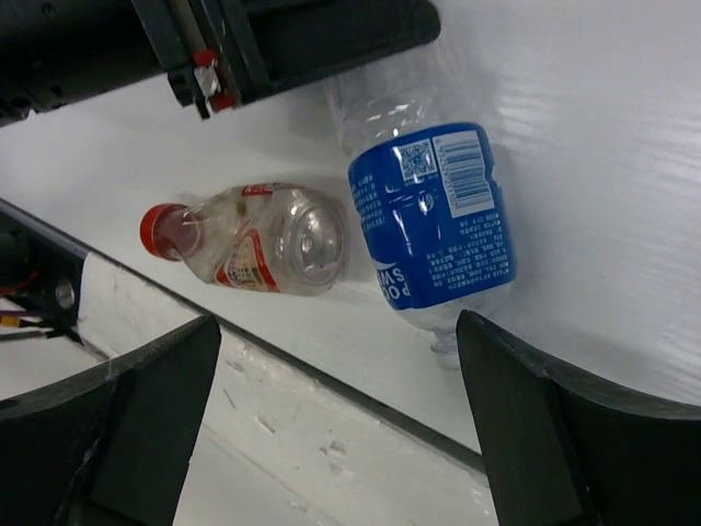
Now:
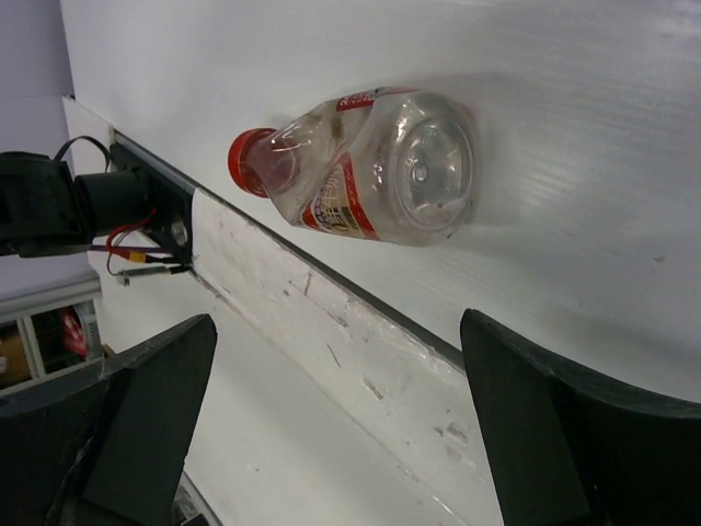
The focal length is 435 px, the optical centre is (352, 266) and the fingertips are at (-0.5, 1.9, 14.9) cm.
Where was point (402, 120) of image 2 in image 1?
[295, 207]
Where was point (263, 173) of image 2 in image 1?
[177, 241]
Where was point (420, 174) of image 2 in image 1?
[307, 245]
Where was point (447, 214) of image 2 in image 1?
[327, 272]
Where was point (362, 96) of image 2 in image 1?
[262, 187]
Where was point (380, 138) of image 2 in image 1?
[281, 219]
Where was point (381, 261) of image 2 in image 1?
[273, 312]
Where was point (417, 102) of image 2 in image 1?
[306, 195]
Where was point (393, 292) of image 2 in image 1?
[284, 337]
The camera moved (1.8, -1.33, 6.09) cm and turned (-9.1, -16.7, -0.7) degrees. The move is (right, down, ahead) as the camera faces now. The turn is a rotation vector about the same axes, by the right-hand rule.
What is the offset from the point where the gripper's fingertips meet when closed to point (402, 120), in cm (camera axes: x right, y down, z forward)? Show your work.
In image 1: (295, 207)
Lens distortion: small
Corrected for the turn = (295, 207) rotated by (9.1, 16.7, 0.7) degrees = (424, 134)
Shift in x = 424 − 402 = 22 px
Pixels from centre = 424 − 352 = 72 px
Depth = (focal length × move right − pixels from centre × move ahead) / shift = (435 × 1.8 − 72 × 6.09) / 22 = (783 − 438.48) / 22 = 344.52 / 22 = 15.7 cm
Right of the camera = (x − centre x) × depth / focal length = (402 − 352) × 15.7 / 435 = 1.8 cm
Down from the camera = (y − centre y) × depth / focal length = (120 − 266) × 15.7 / 435 = -5.3 cm
Offset = (right, down, depth) − fingertips = (1.8, -5.3, 15.7) − (-0.5, 1.9, 14.9) = (2.3, -7.2, 0.8) cm
Is that point where the fingertips would close? no
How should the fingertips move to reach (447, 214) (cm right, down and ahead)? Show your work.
In image 1: (327, 272)
Lens distortion: small
Corrected for the turn = (327, 272) rotated by (9.1, 16.7, 0.7) degrees = (457, 202)
Shift in y = 202 − 214 = -12 px
Pixels from centre = 202 − 266 = -64 px
Depth = (focal length × move down − pixels from centre × move ahead) / shift = (435 × (-1.33) − (-64) × 6.09) / (-12) = (-578.55 − (-389.76)) / (-12) = -188.79 / (-12) = 15.7 cm
Right of the camera = (x − centre x) × depth / focal length = (447 − 352) × 15.7 / 435 = 3.4 cm
Down from the camera = (y − centre y) × depth / focal length = (214 − 266) × 15.7 / 435 = -1.9 cm
Offset = (right, down, depth) − fingertips = (3.4, -1.9, 15.7) − (-0.5, 1.9, 14.9) = (3.9, -3.8, 0.8) cm
Is that point where the fingertips would close? no
